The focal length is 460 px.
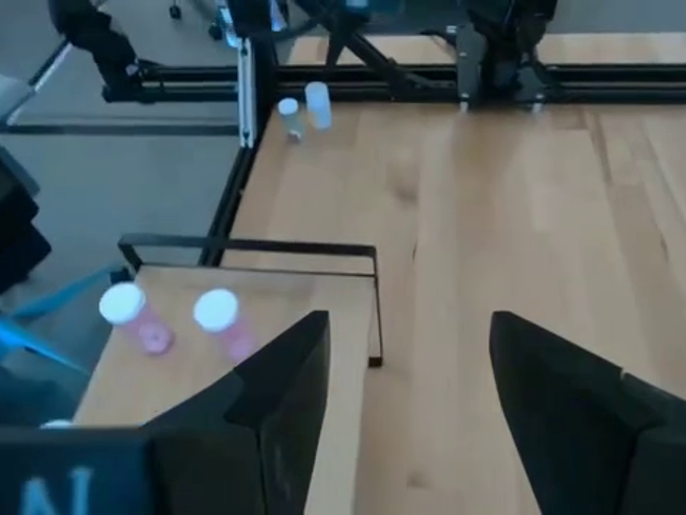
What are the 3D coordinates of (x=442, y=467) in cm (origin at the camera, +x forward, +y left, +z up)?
(41.1, -9.0, -18.9)

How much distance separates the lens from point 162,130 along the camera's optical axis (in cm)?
205.7

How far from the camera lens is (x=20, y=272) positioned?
41.60 inches

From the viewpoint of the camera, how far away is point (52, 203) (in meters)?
1.863

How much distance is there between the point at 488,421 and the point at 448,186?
30.6 cm

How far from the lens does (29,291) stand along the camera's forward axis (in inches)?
63.60

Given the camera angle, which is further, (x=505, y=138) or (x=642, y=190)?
(x=505, y=138)

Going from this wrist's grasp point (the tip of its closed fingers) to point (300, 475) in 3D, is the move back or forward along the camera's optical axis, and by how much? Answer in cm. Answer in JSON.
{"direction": "back", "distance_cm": 2.3}

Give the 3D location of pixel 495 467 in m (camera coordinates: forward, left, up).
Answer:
(0.406, -0.137, -0.188)

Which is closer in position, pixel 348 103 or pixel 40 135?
pixel 348 103

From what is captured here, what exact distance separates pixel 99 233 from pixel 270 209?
4.545 feet

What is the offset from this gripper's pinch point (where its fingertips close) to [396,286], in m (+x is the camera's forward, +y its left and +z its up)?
(0.417, -0.047, -0.016)

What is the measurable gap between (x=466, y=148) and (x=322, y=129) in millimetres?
219

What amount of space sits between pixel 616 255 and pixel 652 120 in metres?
0.263

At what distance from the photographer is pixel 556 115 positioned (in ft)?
2.183

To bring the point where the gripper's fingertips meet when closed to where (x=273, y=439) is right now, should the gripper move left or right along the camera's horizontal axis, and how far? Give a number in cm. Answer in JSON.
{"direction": "left", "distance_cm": 2.5}

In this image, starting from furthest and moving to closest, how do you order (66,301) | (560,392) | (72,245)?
(72,245)
(66,301)
(560,392)

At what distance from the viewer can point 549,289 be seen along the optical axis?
1.649 ft

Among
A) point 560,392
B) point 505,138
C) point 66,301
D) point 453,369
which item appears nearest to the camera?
point 560,392

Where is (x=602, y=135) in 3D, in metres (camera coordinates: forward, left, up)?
(0.632, -0.369, 0.174)

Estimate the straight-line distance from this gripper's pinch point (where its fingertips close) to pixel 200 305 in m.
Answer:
0.211

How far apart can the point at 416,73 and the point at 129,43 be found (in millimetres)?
460

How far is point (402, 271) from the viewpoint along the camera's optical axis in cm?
53.8

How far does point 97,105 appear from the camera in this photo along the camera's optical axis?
7.291 ft

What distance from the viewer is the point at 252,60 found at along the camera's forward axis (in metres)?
0.675

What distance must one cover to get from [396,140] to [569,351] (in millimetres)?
620

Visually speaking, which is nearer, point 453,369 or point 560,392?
point 560,392
